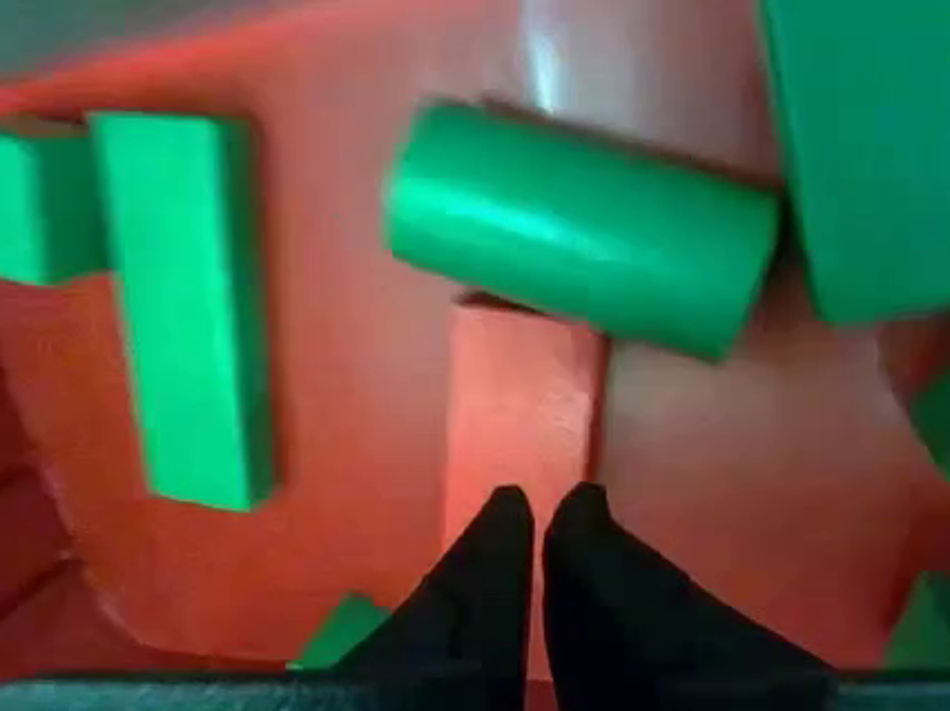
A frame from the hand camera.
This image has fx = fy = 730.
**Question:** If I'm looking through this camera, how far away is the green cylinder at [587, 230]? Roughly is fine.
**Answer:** roughly 13 cm

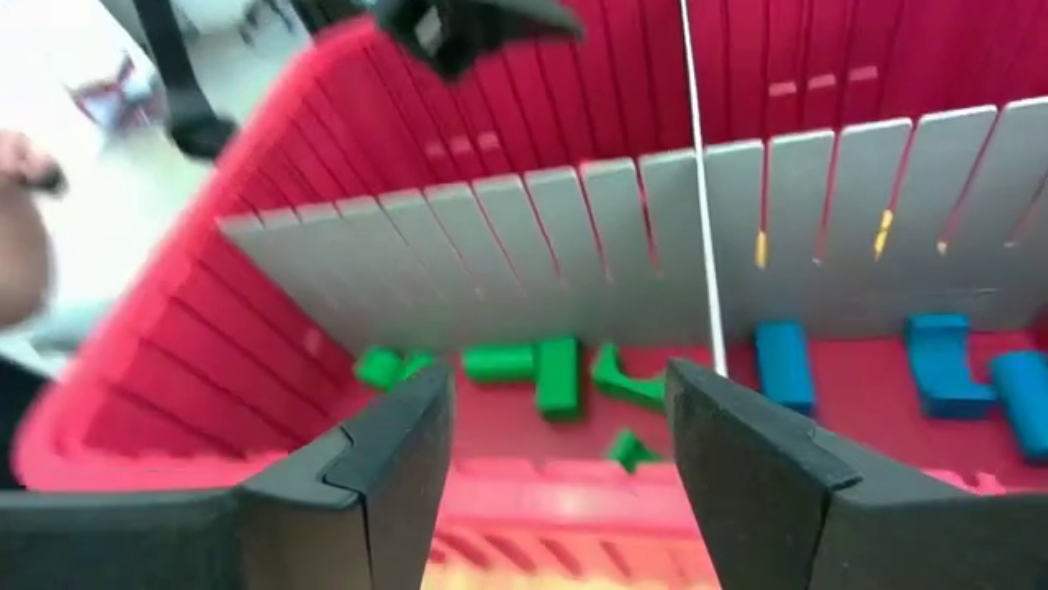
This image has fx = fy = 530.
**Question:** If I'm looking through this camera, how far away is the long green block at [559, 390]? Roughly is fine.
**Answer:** roughly 38 cm

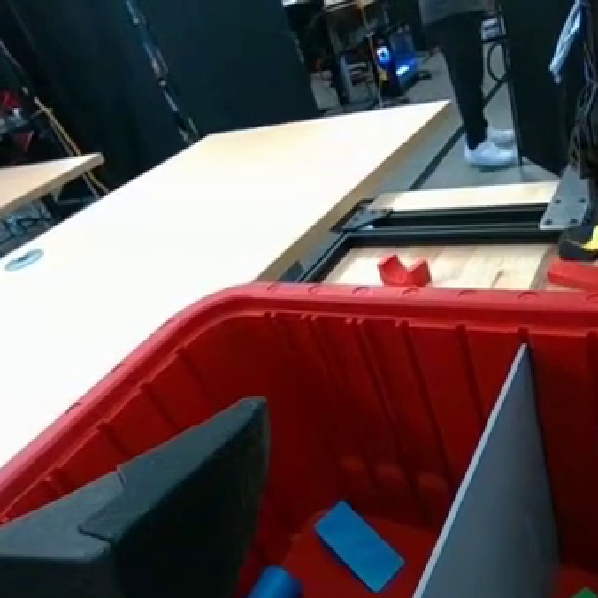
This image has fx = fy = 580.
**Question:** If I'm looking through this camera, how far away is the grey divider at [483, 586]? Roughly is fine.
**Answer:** roughly 24 cm

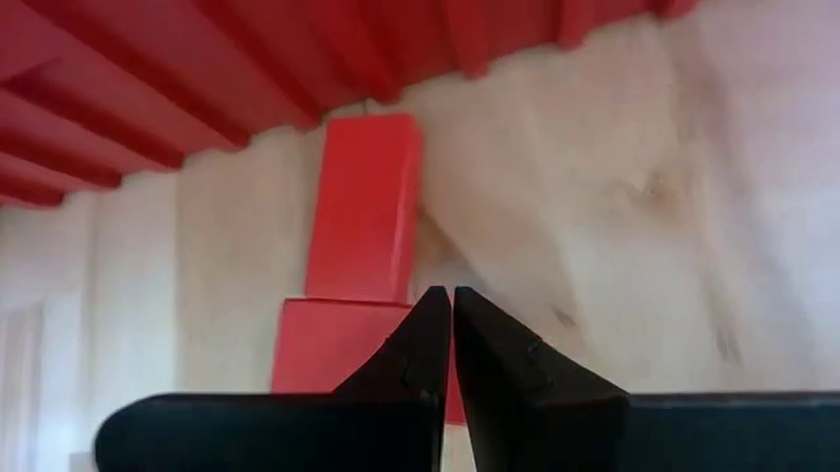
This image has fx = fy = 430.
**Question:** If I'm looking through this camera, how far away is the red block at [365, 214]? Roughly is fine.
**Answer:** roughly 13 cm

